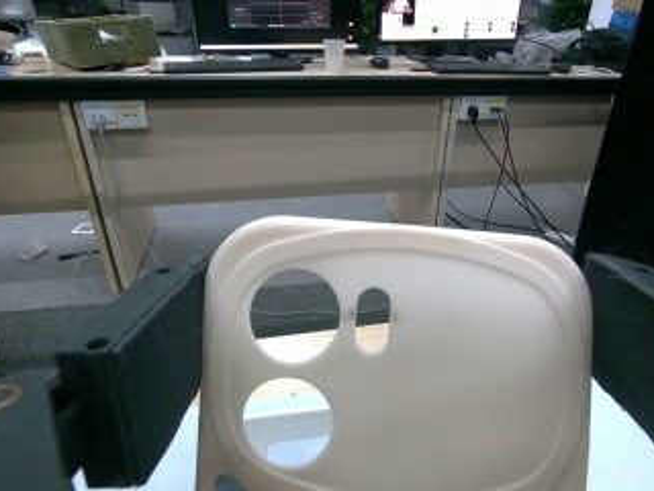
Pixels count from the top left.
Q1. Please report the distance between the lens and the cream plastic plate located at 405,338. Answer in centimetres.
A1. 9 cm, roughly.

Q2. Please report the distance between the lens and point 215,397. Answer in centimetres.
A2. 9 cm, roughly.

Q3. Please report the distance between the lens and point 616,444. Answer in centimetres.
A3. 31 cm, roughly.

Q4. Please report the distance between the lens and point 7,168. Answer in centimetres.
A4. 143 cm, roughly.

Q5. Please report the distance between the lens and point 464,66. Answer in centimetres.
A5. 152 cm, roughly.

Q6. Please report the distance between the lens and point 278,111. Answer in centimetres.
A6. 149 cm, roughly.

